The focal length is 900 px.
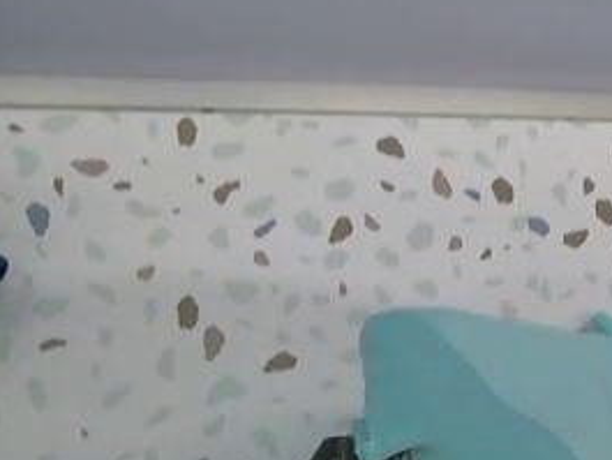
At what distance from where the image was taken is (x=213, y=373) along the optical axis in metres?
0.513

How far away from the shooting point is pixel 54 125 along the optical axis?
0.573m

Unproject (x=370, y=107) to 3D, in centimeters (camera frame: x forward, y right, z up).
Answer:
(60.2, 4.4, 8.0)

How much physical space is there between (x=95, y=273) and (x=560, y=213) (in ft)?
0.954

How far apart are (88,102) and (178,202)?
0.300 ft

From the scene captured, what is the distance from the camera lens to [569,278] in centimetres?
55.7

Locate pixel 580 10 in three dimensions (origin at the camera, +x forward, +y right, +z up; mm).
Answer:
(561, 173, 138)

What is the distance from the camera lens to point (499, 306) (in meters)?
0.546

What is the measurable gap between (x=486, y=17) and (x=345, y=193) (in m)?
0.141

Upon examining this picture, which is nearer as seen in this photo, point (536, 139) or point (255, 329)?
point (255, 329)

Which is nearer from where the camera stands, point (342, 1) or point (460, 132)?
point (342, 1)

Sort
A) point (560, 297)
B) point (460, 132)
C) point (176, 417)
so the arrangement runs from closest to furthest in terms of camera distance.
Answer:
point (176, 417) < point (560, 297) < point (460, 132)

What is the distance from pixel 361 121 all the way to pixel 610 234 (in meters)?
0.179

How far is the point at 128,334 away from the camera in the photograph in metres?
0.519

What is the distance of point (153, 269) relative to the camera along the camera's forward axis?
538mm

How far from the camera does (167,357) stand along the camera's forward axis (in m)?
0.515

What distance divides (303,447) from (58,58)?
287 millimetres

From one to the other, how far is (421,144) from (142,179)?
17.7 cm

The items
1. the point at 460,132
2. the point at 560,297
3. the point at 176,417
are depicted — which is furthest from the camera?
the point at 460,132

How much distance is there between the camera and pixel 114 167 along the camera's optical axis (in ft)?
1.851

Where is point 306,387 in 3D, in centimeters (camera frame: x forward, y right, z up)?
(51.4, 0.1, -9.0)

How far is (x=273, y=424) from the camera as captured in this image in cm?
50.3
